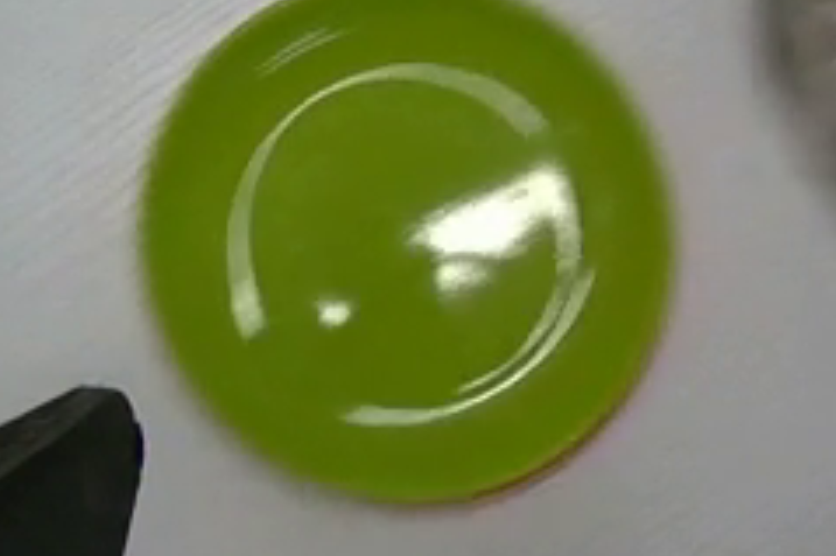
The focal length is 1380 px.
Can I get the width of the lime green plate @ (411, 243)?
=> My estimate is 15.0 cm.
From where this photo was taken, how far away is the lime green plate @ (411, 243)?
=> Maybe 40.6 cm.
